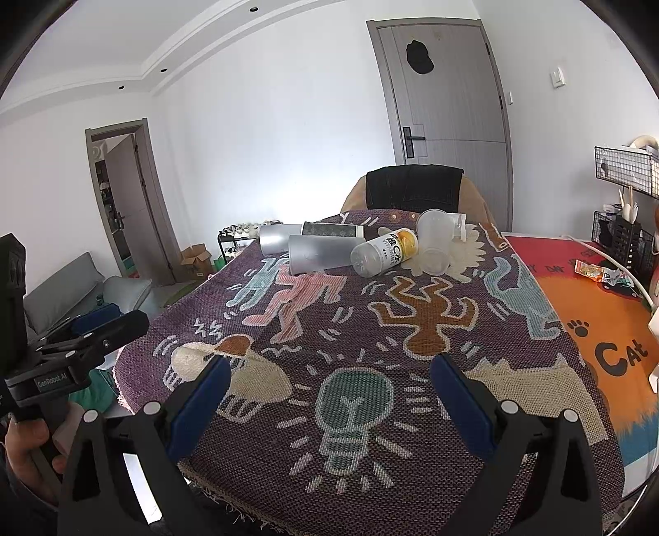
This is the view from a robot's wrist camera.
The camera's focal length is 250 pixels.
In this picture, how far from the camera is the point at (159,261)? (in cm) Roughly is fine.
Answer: That's 265 centimetres.
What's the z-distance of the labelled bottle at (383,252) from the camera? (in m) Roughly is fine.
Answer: It's 0.44 metres away.
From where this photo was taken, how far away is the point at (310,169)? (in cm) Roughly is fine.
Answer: It's about 188 centimetres away.
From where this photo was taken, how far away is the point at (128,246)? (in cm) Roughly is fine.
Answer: Roughly 261 centimetres.
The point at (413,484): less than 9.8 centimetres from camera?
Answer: no
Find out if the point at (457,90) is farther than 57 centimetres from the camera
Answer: yes
